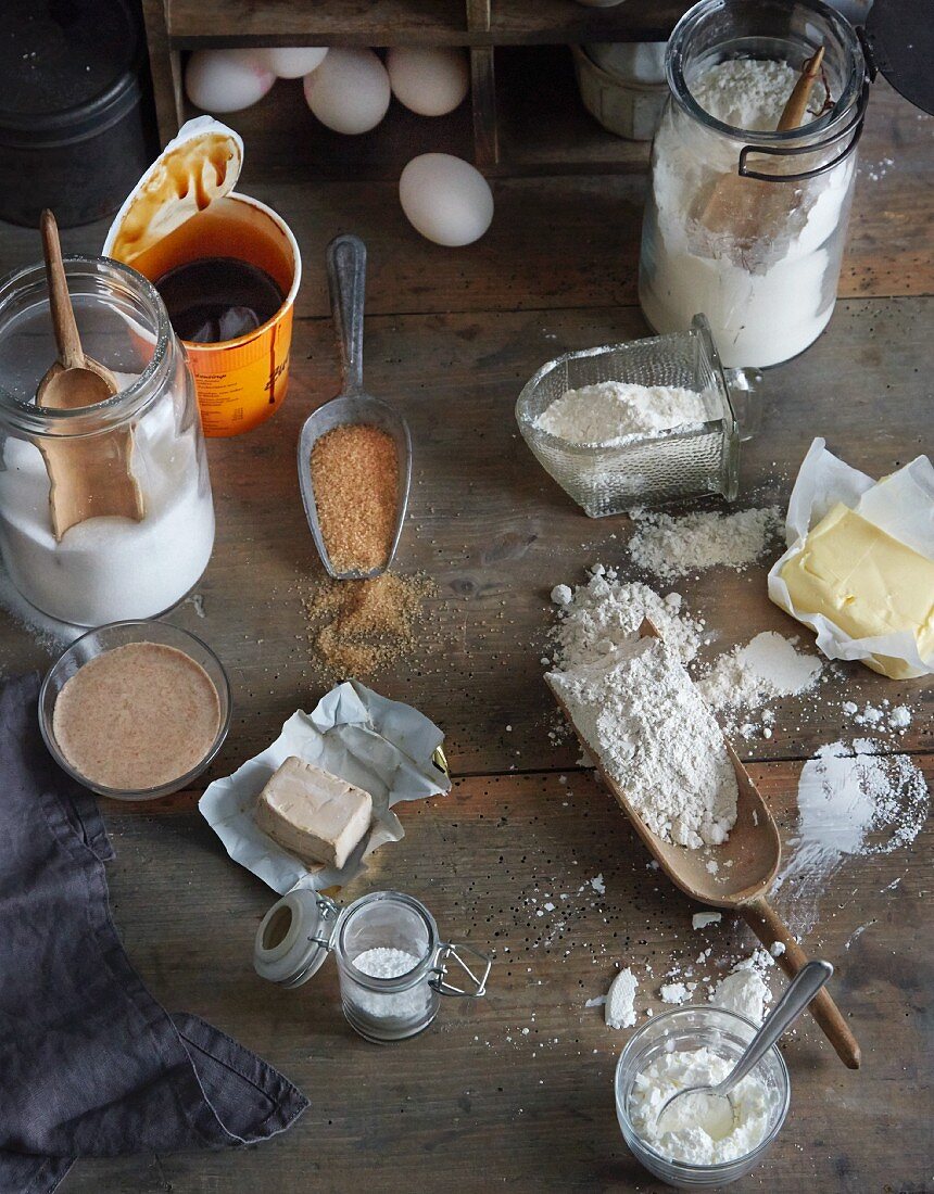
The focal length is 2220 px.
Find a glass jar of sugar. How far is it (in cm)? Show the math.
Pixel: (368, 957)
Opposite edges: (261, 927), (486, 991)
Size in the image = √((486 − 261)² + (991 − 927)²) = 234 px
Physical size ≈ 12.0 cm
Distance = focal length × physical size / size in the image = 2220 × 12.0 / 234 = 113.8 cm
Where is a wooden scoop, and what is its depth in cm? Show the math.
Pixel: (735, 876)
Opposite edges: (550, 683), (858, 1066)
Size in the image = √((858 − 550)² + (1066 − 683)²) = 491 px
Physical size ≈ 25.8 cm
Distance = focal length × physical size / size in the image = 2220 × 25.8 / 491 = 116.7 cm
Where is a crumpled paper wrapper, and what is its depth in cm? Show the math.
Pixel: (344, 752)
Opposite edges: (227, 848), (428, 719)
Size in the image = √((428 − 227)² + (848 − 719)²) = 239 px
Physical size ≈ 13.0 cm
Distance = focal length × physical size / size in the image = 2220 × 13.0 / 239 = 120.8 cm
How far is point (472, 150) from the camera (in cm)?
139.9
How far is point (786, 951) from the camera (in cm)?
115.1
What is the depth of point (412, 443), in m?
1.31
